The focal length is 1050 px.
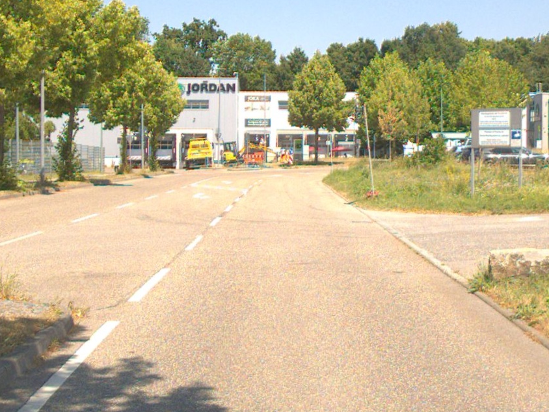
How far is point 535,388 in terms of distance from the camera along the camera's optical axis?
22.7 ft

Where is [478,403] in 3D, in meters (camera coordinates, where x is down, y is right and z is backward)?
(1.16, 1.26, -6.55)

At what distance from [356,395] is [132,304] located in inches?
171

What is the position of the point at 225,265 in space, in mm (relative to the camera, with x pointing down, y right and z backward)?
(780, -677, -14514)

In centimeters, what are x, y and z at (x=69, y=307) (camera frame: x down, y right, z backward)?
(86, -184, -950)

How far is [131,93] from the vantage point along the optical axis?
5973 cm

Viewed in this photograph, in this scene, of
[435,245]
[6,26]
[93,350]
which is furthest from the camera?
[6,26]

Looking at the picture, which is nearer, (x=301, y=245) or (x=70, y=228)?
(x=301, y=245)

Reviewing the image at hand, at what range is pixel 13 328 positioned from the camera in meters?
8.11

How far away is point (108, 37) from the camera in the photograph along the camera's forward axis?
43579 mm

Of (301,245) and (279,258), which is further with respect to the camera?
(301,245)

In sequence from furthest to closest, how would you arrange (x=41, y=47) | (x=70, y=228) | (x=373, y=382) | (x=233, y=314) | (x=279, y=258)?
1. (x=41, y=47)
2. (x=70, y=228)
3. (x=279, y=258)
4. (x=233, y=314)
5. (x=373, y=382)

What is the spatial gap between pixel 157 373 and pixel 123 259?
8019 millimetres

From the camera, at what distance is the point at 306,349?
8.28 meters

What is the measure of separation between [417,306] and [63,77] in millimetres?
34168

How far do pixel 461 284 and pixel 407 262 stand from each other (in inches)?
105

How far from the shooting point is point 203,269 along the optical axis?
1403 centimetres

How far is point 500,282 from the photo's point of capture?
11.9m

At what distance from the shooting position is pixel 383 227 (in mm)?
22990

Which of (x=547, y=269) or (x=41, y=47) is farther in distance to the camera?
(x=41, y=47)

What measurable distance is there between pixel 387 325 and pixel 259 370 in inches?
93.9

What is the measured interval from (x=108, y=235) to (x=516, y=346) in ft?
39.5

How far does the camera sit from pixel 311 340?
28.4 feet
